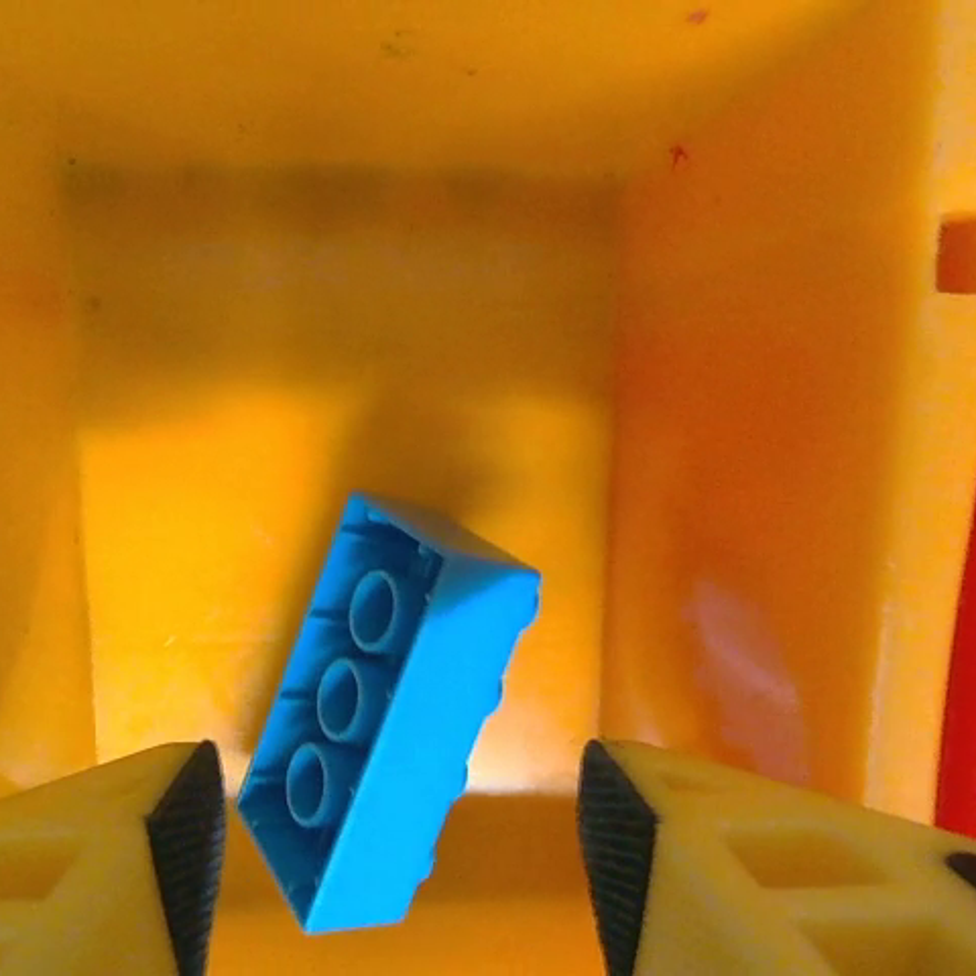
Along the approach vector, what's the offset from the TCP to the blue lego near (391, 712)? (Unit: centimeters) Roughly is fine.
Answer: The blue lego near (391, 712) is 2 centimeters ahead.
